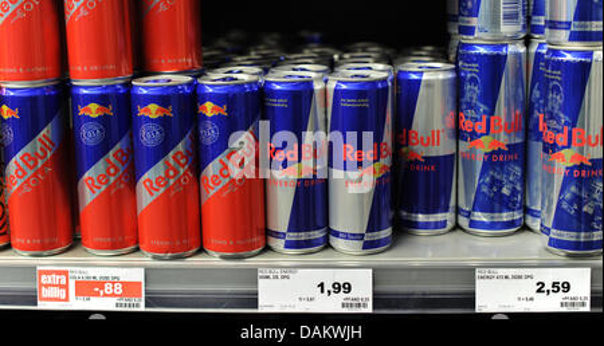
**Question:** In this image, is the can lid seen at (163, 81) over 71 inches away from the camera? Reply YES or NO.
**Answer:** NO

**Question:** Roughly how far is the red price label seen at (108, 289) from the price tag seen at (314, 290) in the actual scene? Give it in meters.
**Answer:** 0.181 meters

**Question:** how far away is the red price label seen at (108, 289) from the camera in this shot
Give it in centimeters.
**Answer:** 104.1 centimeters

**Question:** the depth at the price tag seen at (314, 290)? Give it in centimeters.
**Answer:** 102.9 centimeters

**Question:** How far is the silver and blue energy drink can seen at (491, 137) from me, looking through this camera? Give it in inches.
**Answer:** 42.2 inches

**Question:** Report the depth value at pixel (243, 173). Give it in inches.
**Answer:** 40.4 inches

